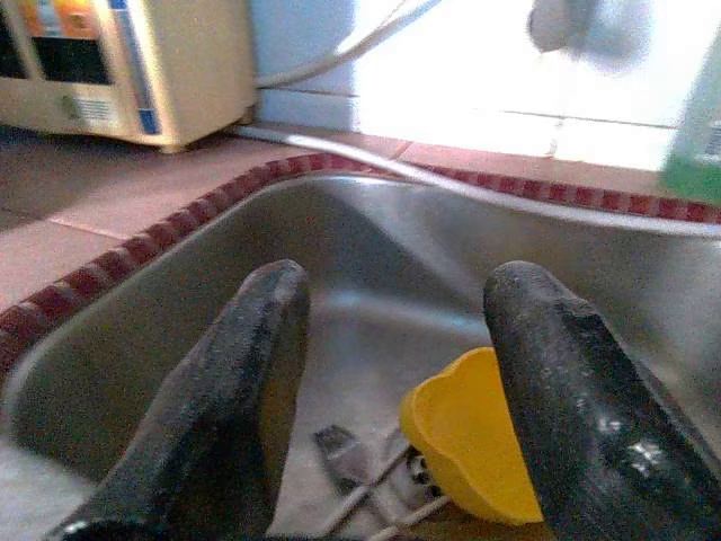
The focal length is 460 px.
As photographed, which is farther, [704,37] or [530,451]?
[704,37]

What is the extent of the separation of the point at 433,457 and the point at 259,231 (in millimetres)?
220

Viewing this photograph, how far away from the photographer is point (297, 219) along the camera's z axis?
1.331ft

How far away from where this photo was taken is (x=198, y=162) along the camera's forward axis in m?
0.387

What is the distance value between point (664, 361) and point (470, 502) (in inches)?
8.48

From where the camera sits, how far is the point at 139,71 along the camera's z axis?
1.097ft

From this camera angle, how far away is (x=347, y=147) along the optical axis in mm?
403

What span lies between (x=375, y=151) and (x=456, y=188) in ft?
0.309

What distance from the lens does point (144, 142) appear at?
1.197 feet

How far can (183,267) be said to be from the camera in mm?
303

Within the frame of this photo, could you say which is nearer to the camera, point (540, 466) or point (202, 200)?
point (540, 466)

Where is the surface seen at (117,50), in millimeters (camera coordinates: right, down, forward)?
(-178, -159, 330)

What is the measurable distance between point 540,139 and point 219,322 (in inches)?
16.07

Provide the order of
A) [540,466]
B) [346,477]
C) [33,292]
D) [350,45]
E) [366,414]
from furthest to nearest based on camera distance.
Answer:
[350,45]
[366,414]
[346,477]
[33,292]
[540,466]

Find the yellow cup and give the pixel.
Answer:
(473, 452)

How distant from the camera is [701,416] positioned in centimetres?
33.6

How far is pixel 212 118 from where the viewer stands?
0.394 m

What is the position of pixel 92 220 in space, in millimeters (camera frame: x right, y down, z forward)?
(-178, -30, 299)
